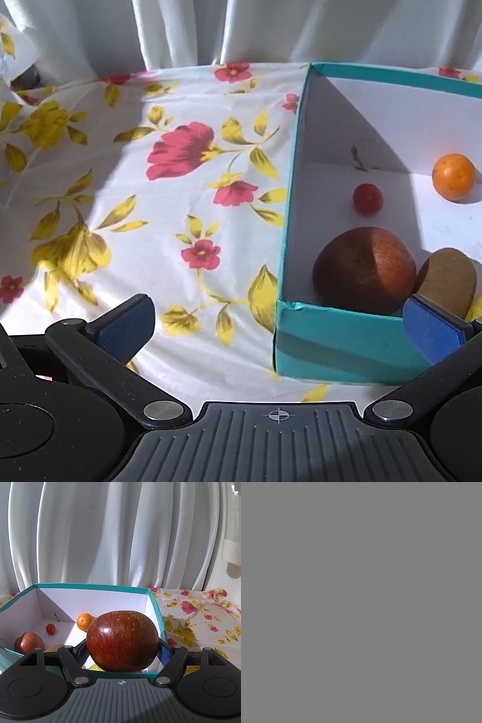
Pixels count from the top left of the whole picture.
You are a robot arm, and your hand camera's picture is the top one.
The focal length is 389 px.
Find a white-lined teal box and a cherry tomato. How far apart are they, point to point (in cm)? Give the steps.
White-lined teal box: pixel (292, 194), depth: about 20.3 cm
Cherry tomato: pixel (367, 198), depth: about 32.0 cm
Offset in the image plane: about 6.8 cm
Depth offset = 32.0 - 20.3 = 11.7 cm
Straight-line distance = sqrt(offset in the image plane^2 + depth offset^2) = sqrt(6.8^2 + 11.7^2) = 13.5 cm
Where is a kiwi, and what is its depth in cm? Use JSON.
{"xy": [448, 279], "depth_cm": 24.7}
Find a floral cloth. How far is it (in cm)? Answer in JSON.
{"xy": [121, 183], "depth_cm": 35.3}
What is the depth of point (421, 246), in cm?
30.9
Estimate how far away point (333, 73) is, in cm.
29.7
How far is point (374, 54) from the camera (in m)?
0.495
